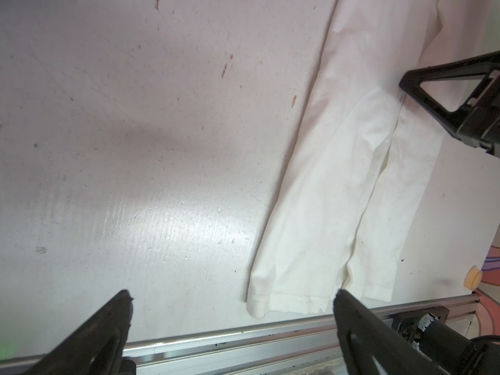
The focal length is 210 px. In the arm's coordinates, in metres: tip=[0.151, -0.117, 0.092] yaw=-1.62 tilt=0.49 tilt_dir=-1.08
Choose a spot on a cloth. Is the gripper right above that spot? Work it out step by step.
Cloth: at (400, 185)
Where the gripper would land: (186, 229)
Offset right in the picture: about 0.287 m
Offset up in the picture: about 0.007 m
Picture right, in the arm's axes = (cos(yaw), sin(yaw)) = (cos(-1.62), sin(-1.62)) = (-0.049, -0.999)
Picture up, in the arm's axes = (-sin(yaw), cos(yaw)) = (0.999, -0.049)
Move = offset right * picture right + offset up * picture up = 0.287 * (-0.049, -0.999) + 0.007 * (0.999, -0.049) = (-0.007, -0.287) m
Target = tip + move = (0.151, -0.117) + (-0.007, -0.287) = (0.144, -0.404) m
Distance to move = sqrt((-0.007)^2 + (-0.287)^2) = 0.287 m
Lined up (within 0.02 m)? 0.287 >= 0.02, so no
